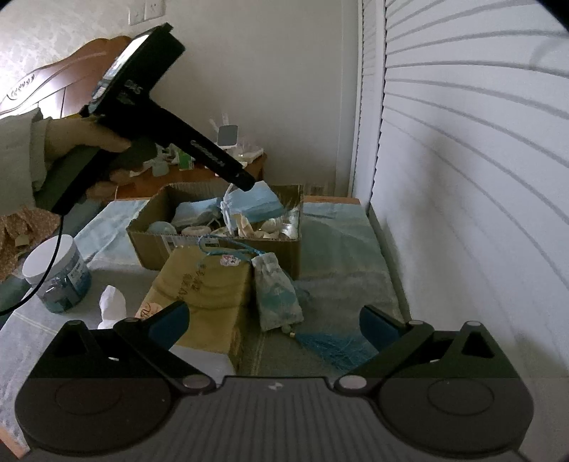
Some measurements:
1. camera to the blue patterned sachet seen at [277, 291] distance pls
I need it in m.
Roughly 0.259m.
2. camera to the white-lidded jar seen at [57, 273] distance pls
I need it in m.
Roughly 0.257m.
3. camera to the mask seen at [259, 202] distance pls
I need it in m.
Roughly 0.350m.
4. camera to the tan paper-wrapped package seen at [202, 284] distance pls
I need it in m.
Roughly 0.238m.
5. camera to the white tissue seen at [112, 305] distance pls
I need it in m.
Roughly 0.248m.
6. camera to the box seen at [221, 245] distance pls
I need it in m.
Roughly 0.299m.
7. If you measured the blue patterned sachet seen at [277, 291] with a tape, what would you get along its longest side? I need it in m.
Roughly 0.076m.
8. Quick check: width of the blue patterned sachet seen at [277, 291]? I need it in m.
Roughly 0.038m.
